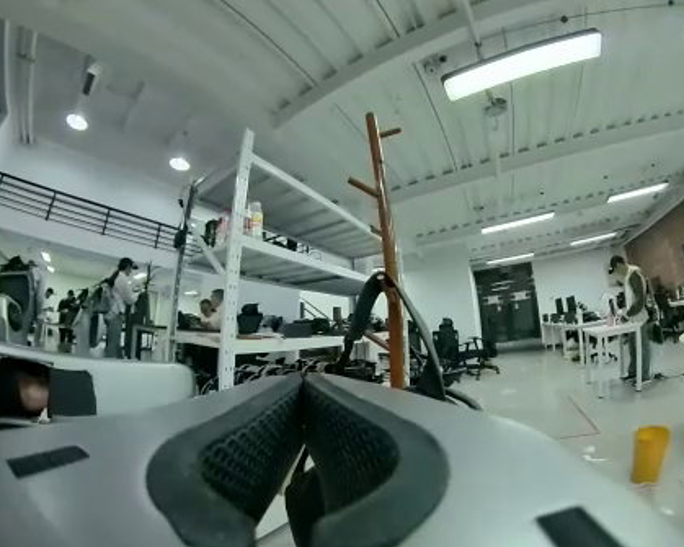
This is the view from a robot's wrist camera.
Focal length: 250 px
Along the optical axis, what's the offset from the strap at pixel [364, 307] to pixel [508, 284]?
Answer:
4.80 metres.
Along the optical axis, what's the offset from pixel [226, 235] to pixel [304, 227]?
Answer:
0.81 metres.
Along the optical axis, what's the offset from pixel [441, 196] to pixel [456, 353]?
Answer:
1.28 metres.
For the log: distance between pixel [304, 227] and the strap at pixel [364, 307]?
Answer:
1.49 metres.
